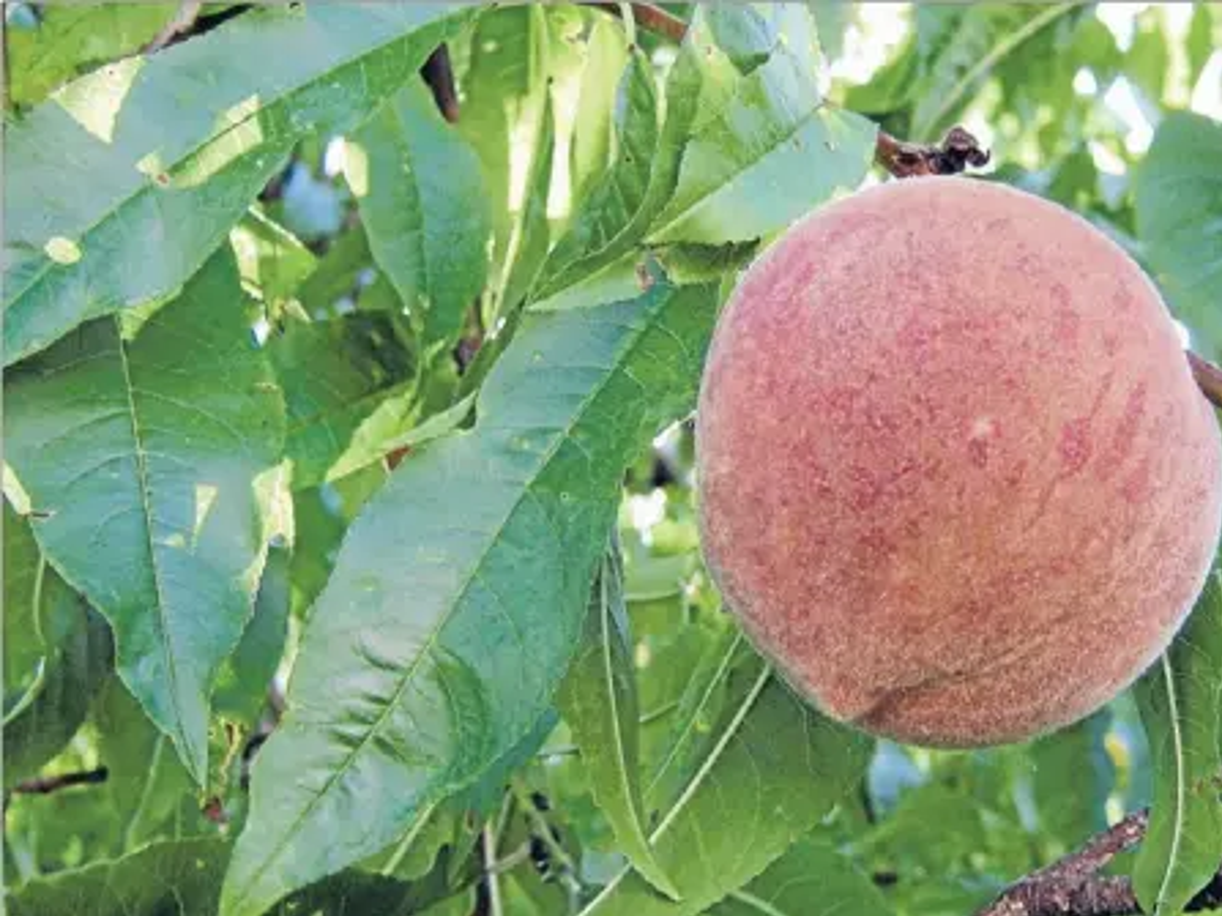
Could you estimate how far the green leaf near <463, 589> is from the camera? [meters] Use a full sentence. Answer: The green leaf near <463, 589> has a depth from the camera of 0.376 meters.
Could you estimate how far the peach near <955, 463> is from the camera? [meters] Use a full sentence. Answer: The peach near <955, 463> has a depth from the camera of 0.360 meters.
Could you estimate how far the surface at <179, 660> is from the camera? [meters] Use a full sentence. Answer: The surface at <179, 660> has a depth from the camera of 0.392 meters.
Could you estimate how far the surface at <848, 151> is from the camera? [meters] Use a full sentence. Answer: The surface at <848, 151> has a depth from the camera of 0.386 meters.
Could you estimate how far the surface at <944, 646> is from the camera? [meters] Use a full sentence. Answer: The surface at <944, 646> has a depth from the camera of 0.370 meters.
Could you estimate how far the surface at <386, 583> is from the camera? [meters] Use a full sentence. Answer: The surface at <386, 583> has a depth from the camera of 0.372 meters.
